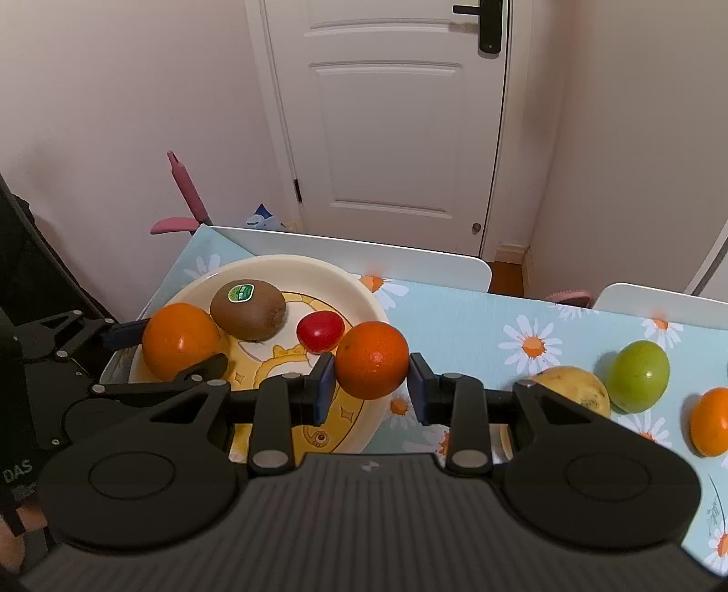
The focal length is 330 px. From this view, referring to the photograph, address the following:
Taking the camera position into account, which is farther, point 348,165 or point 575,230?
point 348,165

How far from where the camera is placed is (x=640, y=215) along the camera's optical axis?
0.418 metres

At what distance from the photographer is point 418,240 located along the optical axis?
4.559 feet

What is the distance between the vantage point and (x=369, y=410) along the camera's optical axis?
0.640 feet

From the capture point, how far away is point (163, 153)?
0.702 metres

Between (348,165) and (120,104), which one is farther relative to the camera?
(348,165)

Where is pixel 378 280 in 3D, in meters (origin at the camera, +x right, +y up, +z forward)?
(0.009, -0.001, 0.295)

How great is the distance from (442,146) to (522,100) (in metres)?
0.317

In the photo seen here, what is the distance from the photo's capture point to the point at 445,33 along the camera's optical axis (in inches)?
30.48

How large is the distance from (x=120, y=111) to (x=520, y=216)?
129.8 centimetres

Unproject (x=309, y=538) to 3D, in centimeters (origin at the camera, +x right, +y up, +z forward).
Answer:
(-0.9, -3.7, 3.8)

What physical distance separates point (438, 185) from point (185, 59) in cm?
93.3

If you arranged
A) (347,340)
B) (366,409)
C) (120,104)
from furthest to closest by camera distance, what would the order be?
(120,104) → (366,409) → (347,340)

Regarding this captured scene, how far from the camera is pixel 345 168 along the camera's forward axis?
1.223m

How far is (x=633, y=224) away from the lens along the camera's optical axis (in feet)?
1.455

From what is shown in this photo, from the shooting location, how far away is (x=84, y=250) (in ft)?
1.720

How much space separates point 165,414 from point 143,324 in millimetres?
177

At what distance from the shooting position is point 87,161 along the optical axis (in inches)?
19.10

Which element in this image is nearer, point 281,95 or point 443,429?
point 443,429

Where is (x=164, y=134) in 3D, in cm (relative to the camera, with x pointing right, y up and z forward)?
(-51.4, 36.6, 68.5)

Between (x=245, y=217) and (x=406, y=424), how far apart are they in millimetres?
1074

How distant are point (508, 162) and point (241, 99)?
91.1cm

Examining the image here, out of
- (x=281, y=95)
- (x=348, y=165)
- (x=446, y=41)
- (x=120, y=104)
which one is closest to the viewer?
(x=120, y=104)
